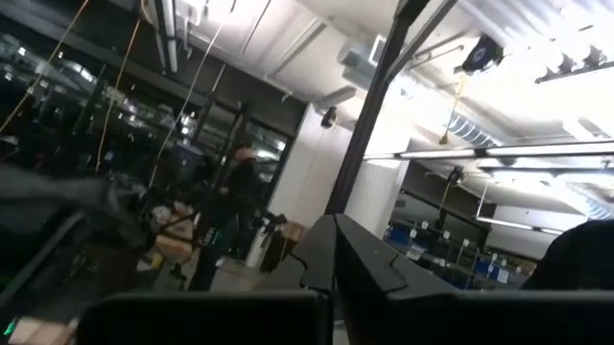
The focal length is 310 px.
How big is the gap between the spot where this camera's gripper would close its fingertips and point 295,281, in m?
0.049

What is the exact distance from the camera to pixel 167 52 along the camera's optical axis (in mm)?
3344

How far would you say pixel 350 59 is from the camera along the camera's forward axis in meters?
2.920

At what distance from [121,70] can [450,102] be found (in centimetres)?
420.5

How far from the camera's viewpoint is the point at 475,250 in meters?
4.810

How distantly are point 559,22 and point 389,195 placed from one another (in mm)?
2918

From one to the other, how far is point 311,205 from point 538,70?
3402mm

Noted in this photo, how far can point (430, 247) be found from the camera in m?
4.640

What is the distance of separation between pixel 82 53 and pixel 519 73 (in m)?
5.027

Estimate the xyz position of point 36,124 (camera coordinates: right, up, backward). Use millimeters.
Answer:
(-3453, 654, -3903)

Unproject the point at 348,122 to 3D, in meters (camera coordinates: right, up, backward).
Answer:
(0.616, 0.825, -4.815)

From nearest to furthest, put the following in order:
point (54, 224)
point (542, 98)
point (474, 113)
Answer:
point (54, 224) → point (542, 98) → point (474, 113)

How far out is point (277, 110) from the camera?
4857 millimetres

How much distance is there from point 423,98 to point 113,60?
4.005m

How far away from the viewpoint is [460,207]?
16.004 ft

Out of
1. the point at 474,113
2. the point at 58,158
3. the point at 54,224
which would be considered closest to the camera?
the point at 54,224

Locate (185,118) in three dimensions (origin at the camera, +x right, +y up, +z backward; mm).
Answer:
(-1770, 822, -4452)

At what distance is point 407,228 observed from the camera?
462.9 centimetres

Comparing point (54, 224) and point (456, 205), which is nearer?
point (54, 224)

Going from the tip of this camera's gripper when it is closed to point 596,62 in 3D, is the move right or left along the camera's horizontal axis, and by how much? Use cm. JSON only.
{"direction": "right", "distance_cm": 168.4}

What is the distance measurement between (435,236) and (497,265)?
1.005 meters

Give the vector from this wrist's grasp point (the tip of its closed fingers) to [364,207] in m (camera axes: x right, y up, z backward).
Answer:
(0.757, -0.426, -4.219)

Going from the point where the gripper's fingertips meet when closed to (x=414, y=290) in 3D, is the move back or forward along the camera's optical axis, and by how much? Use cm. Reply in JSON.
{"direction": "back", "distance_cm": 5.2}

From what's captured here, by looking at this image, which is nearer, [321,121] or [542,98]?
[542,98]

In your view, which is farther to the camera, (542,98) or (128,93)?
(128,93)

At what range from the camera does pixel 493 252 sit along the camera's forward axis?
4.748 m

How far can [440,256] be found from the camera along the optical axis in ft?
15.255
